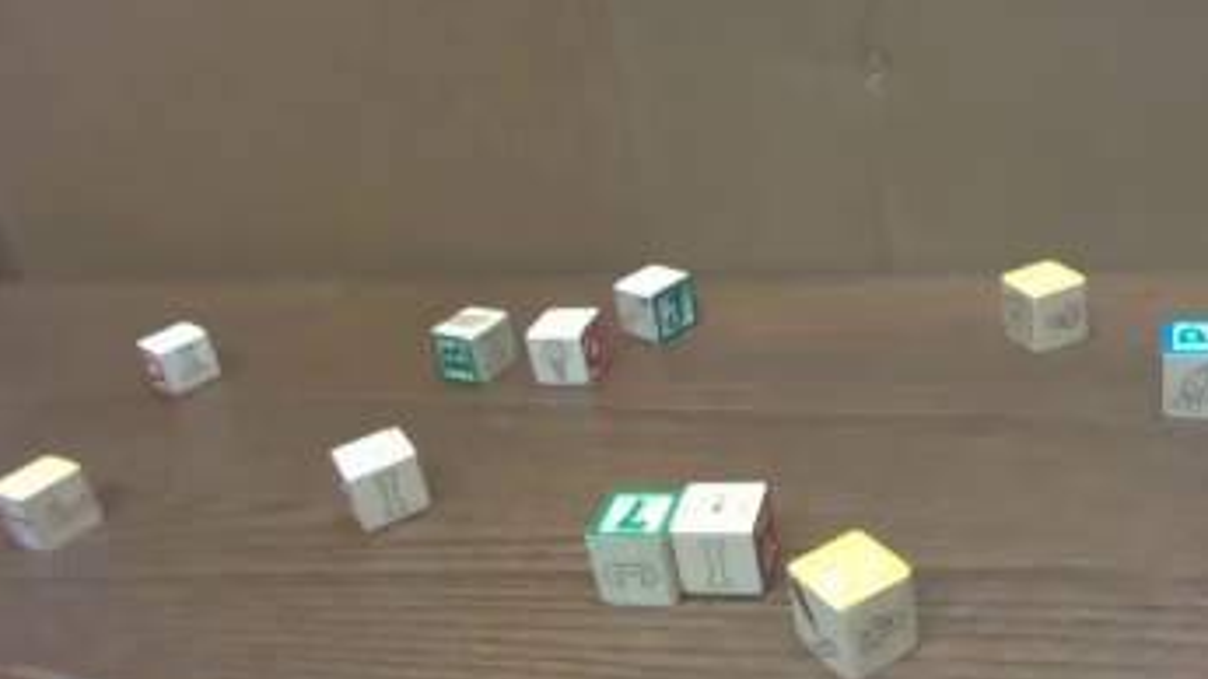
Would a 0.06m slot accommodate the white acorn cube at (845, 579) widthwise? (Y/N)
Y

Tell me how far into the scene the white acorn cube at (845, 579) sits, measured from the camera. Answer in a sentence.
The white acorn cube at (845, 579) lies at roughly 355mm from the camera.

